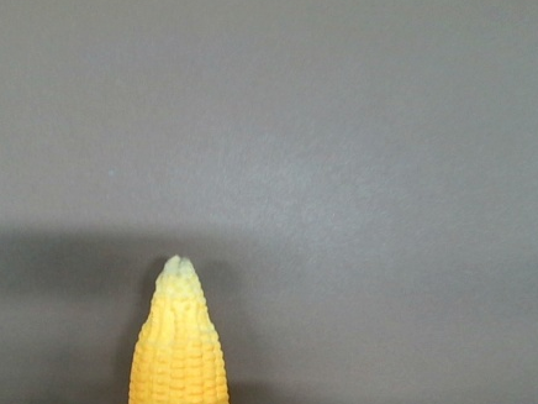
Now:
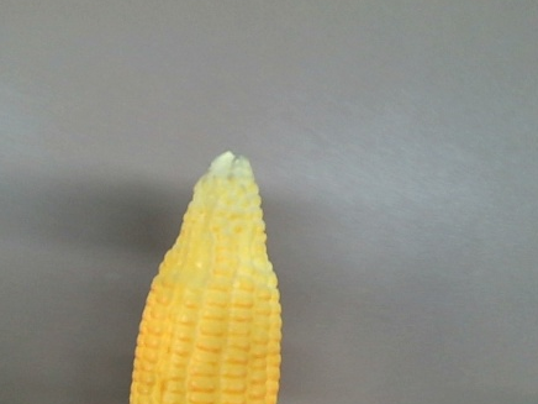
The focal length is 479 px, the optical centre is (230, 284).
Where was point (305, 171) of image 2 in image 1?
[101, 169]
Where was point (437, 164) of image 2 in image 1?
[246, 150]
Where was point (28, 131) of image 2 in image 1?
out of view
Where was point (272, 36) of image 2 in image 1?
[42, 18]
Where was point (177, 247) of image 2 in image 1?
moved
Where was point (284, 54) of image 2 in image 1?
[59, 39]
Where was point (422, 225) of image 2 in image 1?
[240, 218]
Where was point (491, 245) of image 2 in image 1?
[316, 233]
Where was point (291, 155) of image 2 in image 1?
[83, 152]
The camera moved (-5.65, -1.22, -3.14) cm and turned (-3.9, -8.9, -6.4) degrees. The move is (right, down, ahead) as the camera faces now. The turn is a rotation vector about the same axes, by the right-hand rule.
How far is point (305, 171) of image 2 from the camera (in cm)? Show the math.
Same point in image 1: (101, 169)
Lens distortion: small
Corrected for the turn = (101, 169) rotated by (3.9, 8.9, 6.4) degrees = (192, 128)
Parallax in x = 192 - 305 = -113 px
Pixels from centre = 192 - 230 = -38 px
Depth = (focal length * move right - pixels from centre * move ahead) / parallax = (479 * (-5.65) - (-38) * (-3.14)) / (-113) = (-2706.35 - 119.32) / (-113) = -2825.67 / (-113) = 25.0 cm
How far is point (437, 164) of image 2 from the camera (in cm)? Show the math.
Same point in image 1: (246, 150)
Lens distortion: small
Corrected for the turn = (246, 150) rotated by (3.9, 8.9, 6.4) degrees = (340, 118)
Parallax in x = 340 - 437 = -97 px
Pixels from centre = 340 - 230 = 110 px
Depth = (focal length * move right - pixels from centre * move ahead) / parallax = (479 * (-5.65) - 110 * (-3.14)) / (-97) = (-2706.35 - (-345.4)) / (-97) = -2360.95 / (-97) = 24.3 cm
